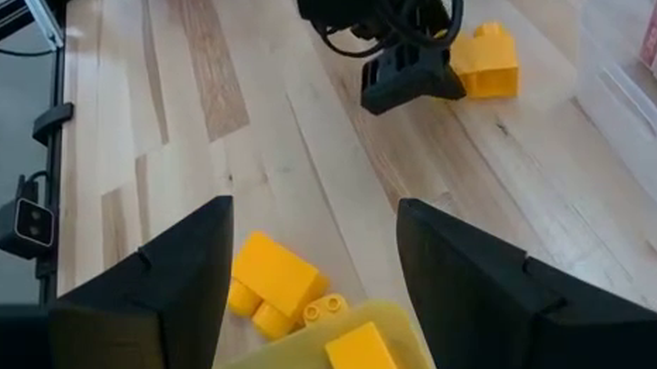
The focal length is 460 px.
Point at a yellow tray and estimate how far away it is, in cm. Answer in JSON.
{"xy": [291, 365], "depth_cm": 29.9}
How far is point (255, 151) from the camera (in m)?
0.434
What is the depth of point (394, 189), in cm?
36.3
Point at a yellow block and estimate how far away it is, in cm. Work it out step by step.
Location: (278, 282)
Endpoints: (253, 314), (293, 253)
Apparent span = sqrt((293 - 253)^2 + (314 - 253)^2) = 73 px
Physical span ≈ 5.4 cm
Depth = focal length * physical span / apparent span = 460 * 5.4 / 73 = 34.0 cm
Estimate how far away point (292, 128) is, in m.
0.432
